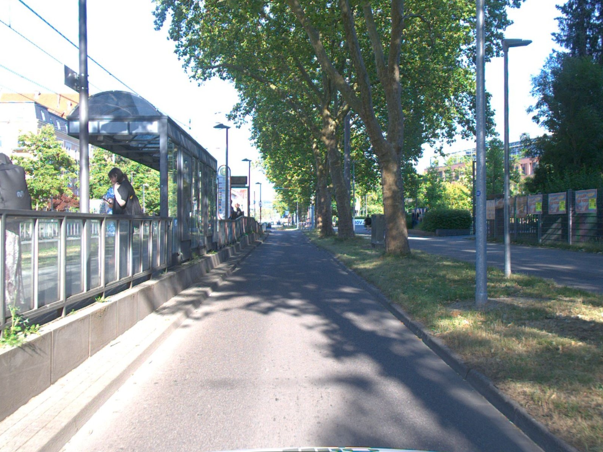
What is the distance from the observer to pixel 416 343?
7.60 metres

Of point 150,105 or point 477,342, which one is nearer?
point 477,342

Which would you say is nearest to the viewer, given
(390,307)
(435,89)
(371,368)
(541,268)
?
(371,368)

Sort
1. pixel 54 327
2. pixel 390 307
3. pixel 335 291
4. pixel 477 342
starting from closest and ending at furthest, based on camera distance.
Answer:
pixel 54 327, pixel 477 342, pixel 390 307, pixel 335 291

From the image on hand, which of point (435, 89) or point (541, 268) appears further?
point (435, 89)

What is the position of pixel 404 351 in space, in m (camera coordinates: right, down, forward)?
(1.19, 1.38, 7.03)

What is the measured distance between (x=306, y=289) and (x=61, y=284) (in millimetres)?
7557

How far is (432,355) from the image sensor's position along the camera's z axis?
6.93 metres

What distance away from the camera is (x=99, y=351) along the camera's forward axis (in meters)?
6.21

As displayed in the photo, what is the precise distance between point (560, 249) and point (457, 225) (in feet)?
65.9

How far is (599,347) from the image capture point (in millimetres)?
5645

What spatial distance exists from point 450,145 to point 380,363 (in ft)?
101

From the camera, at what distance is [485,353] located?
20.6ft

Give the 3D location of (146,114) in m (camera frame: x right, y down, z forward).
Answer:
(-3.54, -2.44, 13.89)

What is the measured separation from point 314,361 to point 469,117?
2847 cm

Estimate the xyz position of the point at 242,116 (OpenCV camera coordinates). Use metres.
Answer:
(-4.90, -8.68, 50.47)

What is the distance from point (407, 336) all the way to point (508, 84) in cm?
652

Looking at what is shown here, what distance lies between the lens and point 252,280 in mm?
14727

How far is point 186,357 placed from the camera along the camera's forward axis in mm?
6643

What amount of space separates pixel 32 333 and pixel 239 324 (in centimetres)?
409

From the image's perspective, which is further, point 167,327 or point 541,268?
point 541,268

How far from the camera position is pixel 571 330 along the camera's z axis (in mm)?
6626

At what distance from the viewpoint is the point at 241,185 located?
1400 inches
